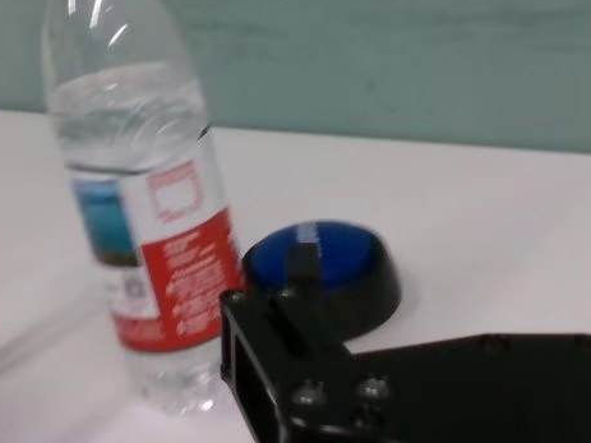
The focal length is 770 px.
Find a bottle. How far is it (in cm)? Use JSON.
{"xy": [134, 175], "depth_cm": 31.1}
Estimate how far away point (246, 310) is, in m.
0.140
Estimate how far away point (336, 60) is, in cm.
64.2
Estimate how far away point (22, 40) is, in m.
0.885
